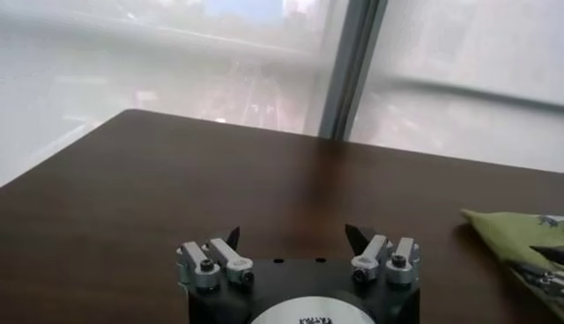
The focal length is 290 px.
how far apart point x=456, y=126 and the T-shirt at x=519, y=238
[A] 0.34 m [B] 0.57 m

[B] 0.57 m

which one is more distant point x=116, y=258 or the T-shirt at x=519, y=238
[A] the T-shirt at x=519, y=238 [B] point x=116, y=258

[A] the T-shirt at x=519, y=238

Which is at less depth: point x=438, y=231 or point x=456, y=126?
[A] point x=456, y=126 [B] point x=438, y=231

[B] point x=438, y=231

